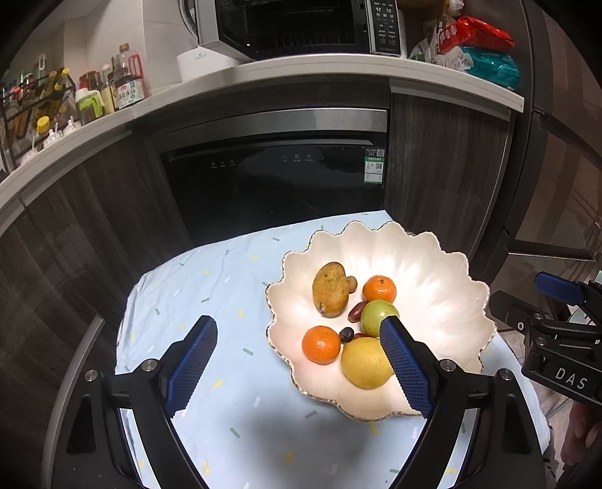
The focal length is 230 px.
1. The small dark blue berry seen at (346, 334) — depth? Report lengths in millimeters.
265 mm
2. Tell me if the speckled yellow-brown mango seen at (330, 289) is beyond 200 mm from the camera. Yes or no?
yes
3. What's the depth to the pale blue patterned cloth seen at (211, 286)? Report lengths in millimeters.
367 mm
4. Is the round green apple-like fruit seen at (374, 315) at a shallower depth than the large yellow lemon-like fruit seen at (363, 363)? Yes or no?
no
5. Depth check: which is nearer the camera, the point at (353, 355) or the point at (186, 121)?
the point at (353, 355)
6. Of the point at (178, 140) and the point at (408, 408), which sits deeper in the scene?
the point at (178, 140)
7. So how far away from us is the point at (253, 94) in this picture? Report lengths in millimeters.
397 mm
